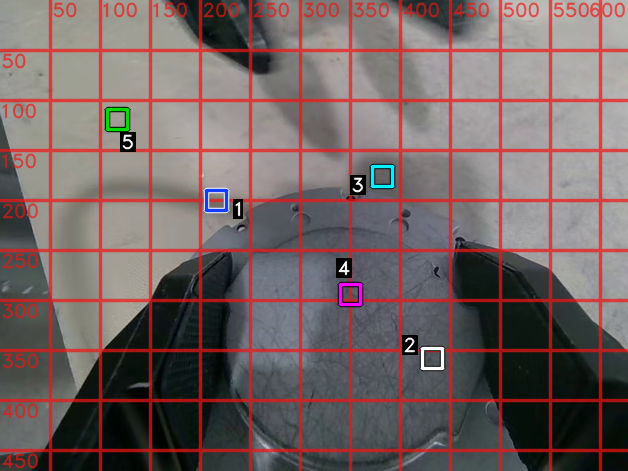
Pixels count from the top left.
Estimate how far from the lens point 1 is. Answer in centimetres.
14.8 cm
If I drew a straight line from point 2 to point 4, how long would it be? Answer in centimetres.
2.3 cm
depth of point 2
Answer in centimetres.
8.5 cm
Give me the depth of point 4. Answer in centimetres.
9.3 cm
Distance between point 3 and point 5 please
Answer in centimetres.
11.0 cm
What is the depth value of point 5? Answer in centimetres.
15.6 cm
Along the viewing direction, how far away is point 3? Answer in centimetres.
15.7 cm
